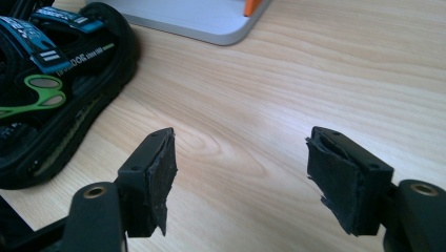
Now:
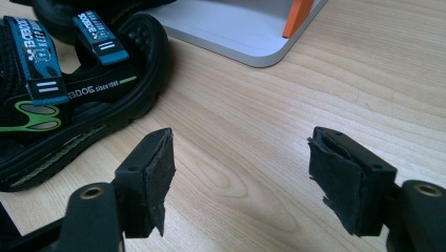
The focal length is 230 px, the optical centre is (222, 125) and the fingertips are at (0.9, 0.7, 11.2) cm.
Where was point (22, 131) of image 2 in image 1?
[35, 110]
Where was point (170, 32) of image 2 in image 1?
[130, 19]
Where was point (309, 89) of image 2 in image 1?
[271, 59]
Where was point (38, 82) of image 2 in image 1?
[40, 53]
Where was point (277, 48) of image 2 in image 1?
[238, 26]
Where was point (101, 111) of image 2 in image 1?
[93, 83]
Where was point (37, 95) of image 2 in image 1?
[44, 63]
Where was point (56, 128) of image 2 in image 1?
[63, 103]
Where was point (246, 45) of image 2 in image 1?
[209, 25]
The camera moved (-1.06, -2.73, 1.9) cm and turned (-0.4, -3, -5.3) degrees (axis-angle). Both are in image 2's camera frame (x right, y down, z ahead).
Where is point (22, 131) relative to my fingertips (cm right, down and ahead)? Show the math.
Match in image 1: (35, 110)
Lens distortion: small
Corrected for the turn = (35, 110) rotated by (0.4, 3, 5.3) degrees = (56, 93)
Disparity in y = 93 - 131 = -38 px
Pixels from centre = 93 - 125 = -32 px
Depth = (focal length * move down - pixels from centre * move ahead) / disparity = (230 * (-2.73) - (-32) * 1.9) / (-38) = (-627.9 - (-60.8)) / (-38) = -567.1 / (-38) = 14.9 cm
Right of the camera = (x - centre x) * depth / focal length = (22 - 222) * 14.9 / 230 = -13.0 cm
Down from the camera = (y - centre y) * depth / focal length = (131 - 125) * 14.9 / 230 = 0.4 cm
Offset = (right, down, depth) - fingertips = (-13.0, 0.4, 14.9) - (0.9, 0.7, 11.2) = (-13.9, -0.3, 3.7) cm
Between the fingers? no
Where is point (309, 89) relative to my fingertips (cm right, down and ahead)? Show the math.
Match in image 1: (271, 59)
Lens distortion: small
Corrected for the turn = (271, 59) rotated by (0.4, 3, 5.3) degrees = (290, 62)
Disparity in y = 62 - 89 = -27 px
Pixels from centre = 62 - 125 = -63 px
Depth = (focal length * move down - pixels from centre * move ahead) / disparity = (230 * (-2.73) - (-63) * 1.9) / (-27) = (-627.9 - (-119.7)) / (-27) = -508.2 / (-27) = 18.8 cm
Right of the camera = (x - centre x) * depth / focal length = (309 - 222) * 18.8 / 230 = 7.1 cm
Down from the camera = (y - centre y) * depth / focal length = (89 - 125) * 18.8 / 230 = -2.9 cm
Offset = (right, down, depth) - fingertips = (7.1, -2.9, 18.8) - (0.9, 0.7, 11.2) = (6.2, -3.6, 7.6) cm
Between the fingers? no
